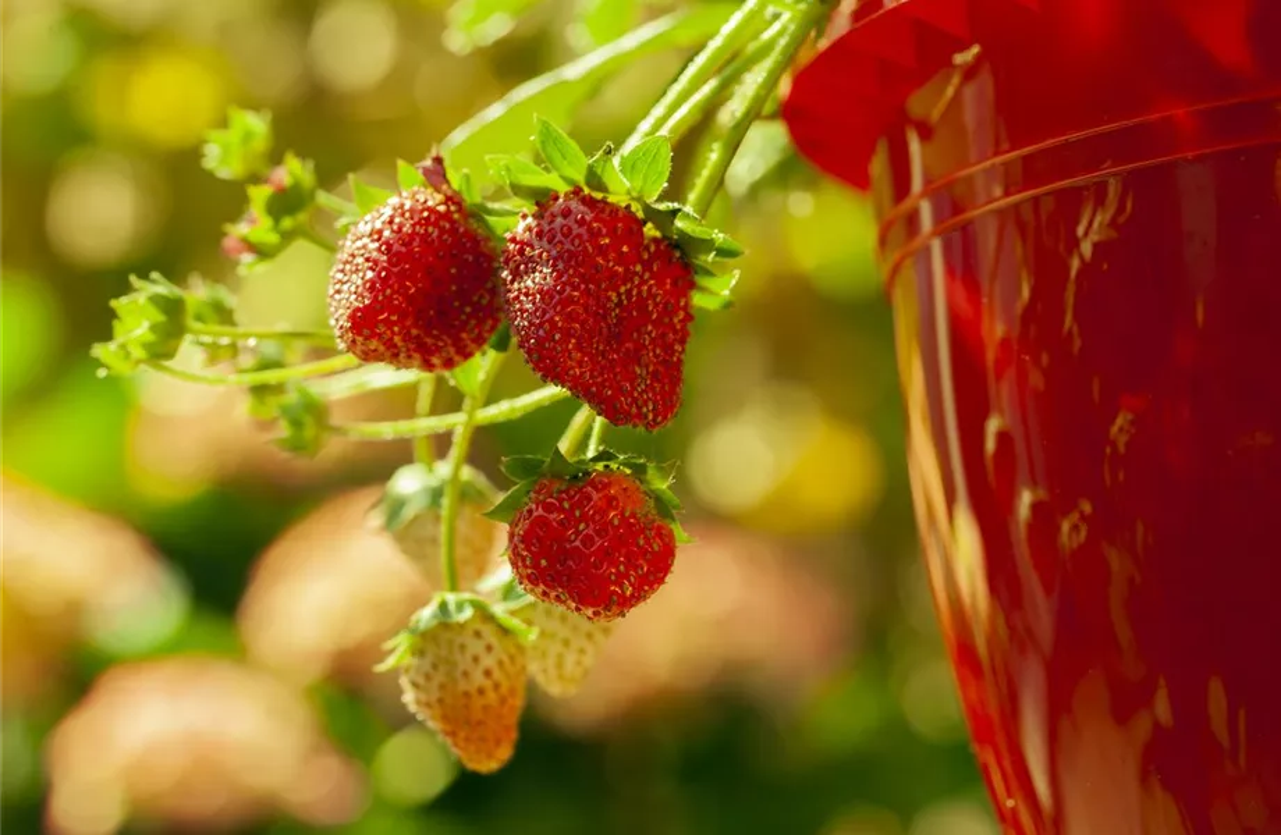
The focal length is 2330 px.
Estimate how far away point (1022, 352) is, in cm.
26.8
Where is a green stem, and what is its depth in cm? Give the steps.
Position in the image: (460, 465)
Endpoints: (446, 590), (493, 351)
Apparent span = sqrt((493 - 446)**2 + (590 - 351)**2) = 244 px
Physical span ~ 3.2 cm
Distance from the camera = focal length * physical span / apparent span = 2330 * 3.2 / 244 = 30.6 cm
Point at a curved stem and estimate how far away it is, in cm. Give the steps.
Position in the image: (453, 419)
Endpoints: (333, 433), (567, 394)
Apparent span = sqrt((567 - 333)**2 + (433 - 394)**2) = 237 px
Physical span ~ 3.1 cm
Distance from the camera = focal length * physical span / apparent span = 2330 * 3.1 / 237 = 30.5 cm
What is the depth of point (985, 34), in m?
0.27
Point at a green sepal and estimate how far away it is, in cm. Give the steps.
Position in the image: (449, 615)
Endpoints: (383, 645), (510, 608)
Apparent span = sqrt((510 - 383)**2 + (645 - 608)**2) = 132 px
Physical span ~ 1.7 cm
Distance from the camera = focal length * physical span / apparent span = 2330 * 1.7 / 132 = 30.0 cm
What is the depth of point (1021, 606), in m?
0.27
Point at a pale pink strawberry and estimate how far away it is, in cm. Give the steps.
Position in the image: (468, 688)
Endpoints: (451, 624), (490, 771)
Apparent span = sqrt((490 - 451)**2 + (771 - 624)**2) = 152 px
Physical span ~ 2.0 cm
Distance from the camera = focal length * physical span / apparent span = 2330 * 2.0 / 152 = 30.7 cm
